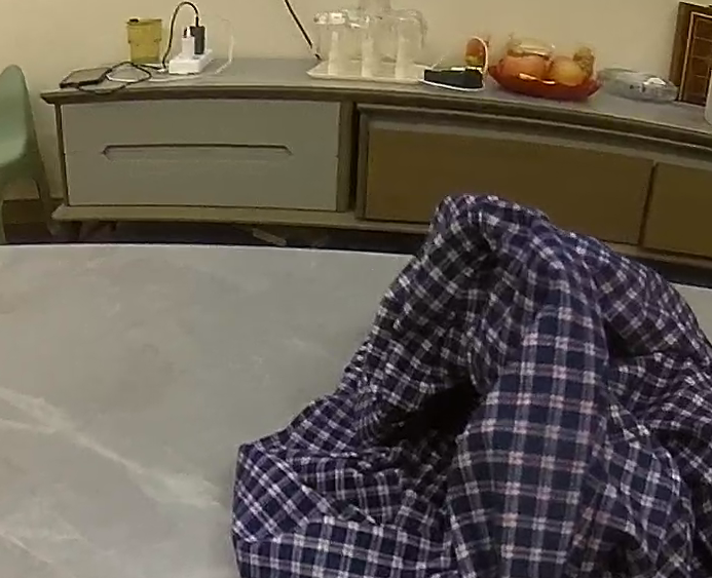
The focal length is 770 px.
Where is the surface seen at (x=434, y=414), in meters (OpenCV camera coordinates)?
(0.038, 0.060, 0.365)

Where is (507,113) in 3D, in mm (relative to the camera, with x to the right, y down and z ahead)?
(276, -338, 1392)

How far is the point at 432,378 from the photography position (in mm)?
350

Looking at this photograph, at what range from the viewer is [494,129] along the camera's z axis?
55.07 inches

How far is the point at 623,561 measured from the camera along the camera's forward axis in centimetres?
25.2

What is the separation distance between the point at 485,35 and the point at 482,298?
146.6cm

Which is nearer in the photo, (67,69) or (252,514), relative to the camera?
(252,514)

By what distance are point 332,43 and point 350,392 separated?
4.047ft

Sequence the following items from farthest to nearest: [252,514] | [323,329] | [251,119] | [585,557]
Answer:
1. [251,119]
2. [323,329]
3. [252,514]
4. [585,557]

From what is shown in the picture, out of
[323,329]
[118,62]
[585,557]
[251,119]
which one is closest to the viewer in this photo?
[585,557]

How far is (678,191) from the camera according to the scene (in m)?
1.379

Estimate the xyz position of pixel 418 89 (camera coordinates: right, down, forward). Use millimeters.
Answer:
(114, -381, 1410)

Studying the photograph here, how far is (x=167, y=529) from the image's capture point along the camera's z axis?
334 millimetres

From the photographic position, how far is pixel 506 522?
227mm

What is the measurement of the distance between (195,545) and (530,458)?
16.9 centimetres

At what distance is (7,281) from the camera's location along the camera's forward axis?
591mm

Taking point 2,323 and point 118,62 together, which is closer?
point 2,323

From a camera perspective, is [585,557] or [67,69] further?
[67,69]

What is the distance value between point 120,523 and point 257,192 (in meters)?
1.225

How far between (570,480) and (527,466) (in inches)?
0.62

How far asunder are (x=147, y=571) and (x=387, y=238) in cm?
127.1

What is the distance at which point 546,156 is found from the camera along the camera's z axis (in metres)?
1.396

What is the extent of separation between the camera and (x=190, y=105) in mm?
1459
